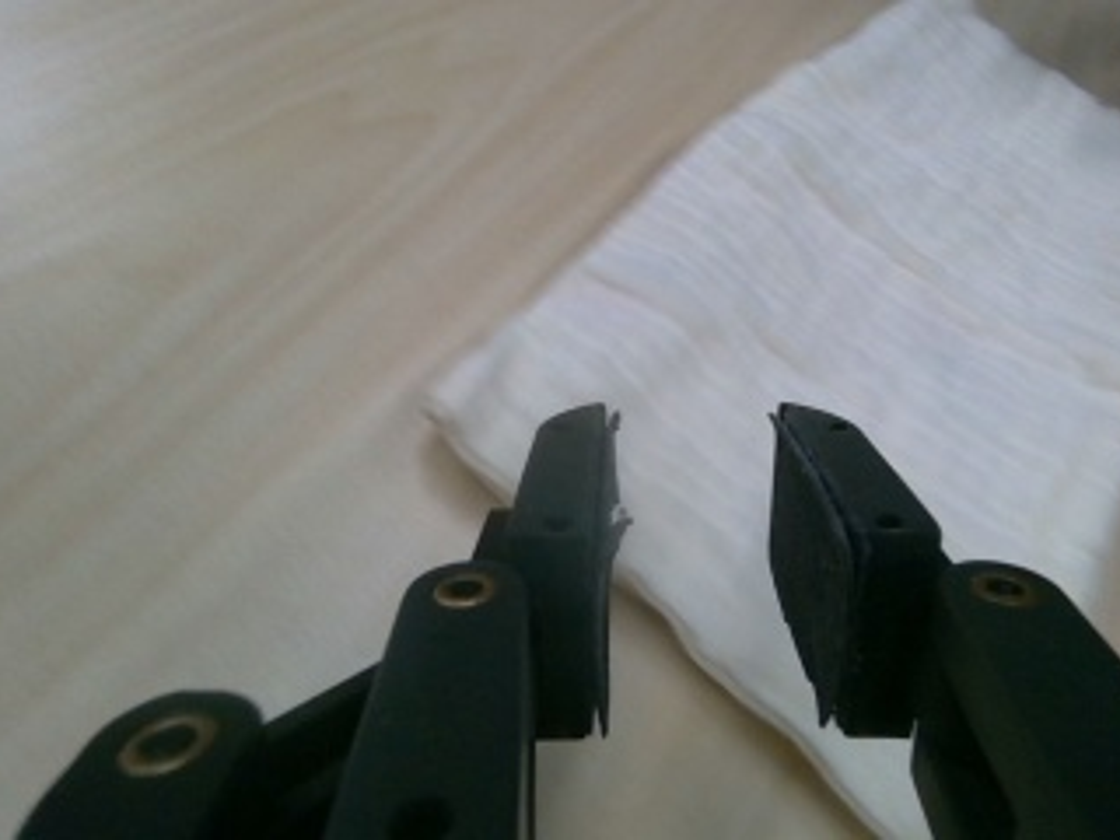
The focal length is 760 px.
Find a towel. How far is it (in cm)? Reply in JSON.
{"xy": [894, 257], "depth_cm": 22.5}
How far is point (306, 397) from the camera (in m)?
0.158
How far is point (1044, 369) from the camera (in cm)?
22.0
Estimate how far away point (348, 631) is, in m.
0.137
